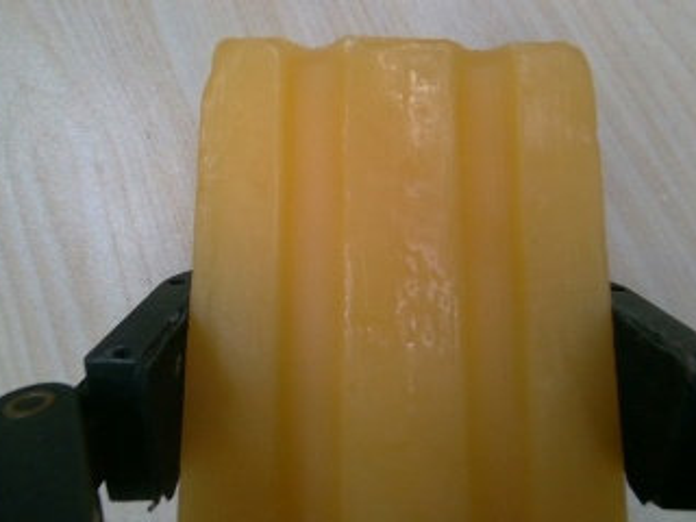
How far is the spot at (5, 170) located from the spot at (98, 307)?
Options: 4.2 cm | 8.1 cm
4.2 cm

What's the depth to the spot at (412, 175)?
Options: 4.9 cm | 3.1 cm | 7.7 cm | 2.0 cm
7.7 cm

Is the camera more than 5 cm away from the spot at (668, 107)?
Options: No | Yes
Yes

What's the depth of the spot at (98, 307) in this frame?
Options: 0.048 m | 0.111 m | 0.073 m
0.111 m

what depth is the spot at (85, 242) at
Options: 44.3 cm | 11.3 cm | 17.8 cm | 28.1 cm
11.3 cm

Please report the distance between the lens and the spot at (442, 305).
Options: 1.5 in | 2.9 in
2.9 in

